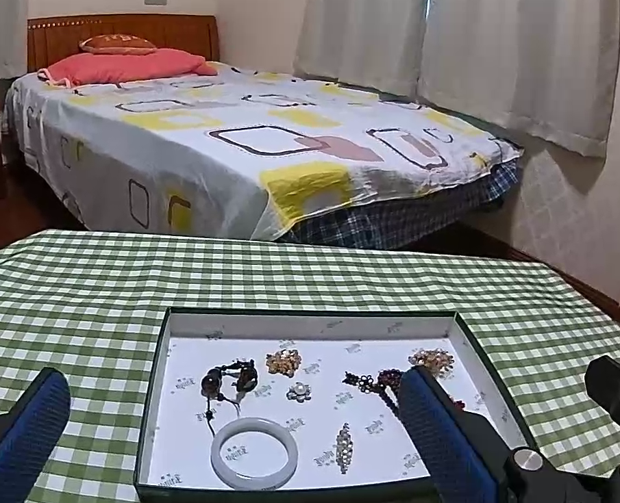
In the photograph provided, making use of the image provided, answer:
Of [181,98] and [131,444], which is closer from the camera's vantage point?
[131,444]

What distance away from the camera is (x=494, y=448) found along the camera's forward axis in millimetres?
81

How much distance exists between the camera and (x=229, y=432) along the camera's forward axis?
0.319 metres

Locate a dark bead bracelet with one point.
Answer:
[231, 378]

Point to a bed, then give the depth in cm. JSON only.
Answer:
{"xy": [235, 150], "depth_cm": 80.8}

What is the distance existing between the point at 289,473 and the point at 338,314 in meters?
0.190

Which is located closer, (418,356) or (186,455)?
(186,455)

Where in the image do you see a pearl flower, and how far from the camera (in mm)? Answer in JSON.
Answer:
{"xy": [299, 393], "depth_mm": 373}

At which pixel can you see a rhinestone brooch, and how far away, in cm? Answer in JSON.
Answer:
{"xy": [344, 445], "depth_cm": 33.0}

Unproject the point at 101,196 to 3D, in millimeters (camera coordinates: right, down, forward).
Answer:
(-595, -162, 1101)

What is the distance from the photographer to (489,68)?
5.131ft

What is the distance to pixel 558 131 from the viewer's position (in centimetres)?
147.5

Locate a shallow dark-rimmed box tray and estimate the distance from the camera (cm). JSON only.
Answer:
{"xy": [148, 417], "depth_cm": 29.1}

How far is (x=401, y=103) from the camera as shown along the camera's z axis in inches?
74.51

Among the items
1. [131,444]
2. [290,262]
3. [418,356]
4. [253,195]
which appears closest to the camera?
[131,444]

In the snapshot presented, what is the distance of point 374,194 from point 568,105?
1.149 metres

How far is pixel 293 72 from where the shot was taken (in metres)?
2.394

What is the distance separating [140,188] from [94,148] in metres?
0.292

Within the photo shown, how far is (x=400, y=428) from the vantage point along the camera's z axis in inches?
13.94

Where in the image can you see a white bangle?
[253,455]

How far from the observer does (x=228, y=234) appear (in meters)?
0.734

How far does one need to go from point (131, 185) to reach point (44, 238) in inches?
15.48

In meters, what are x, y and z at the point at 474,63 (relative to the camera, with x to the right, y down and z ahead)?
(0.744, -0.799, 1.611)
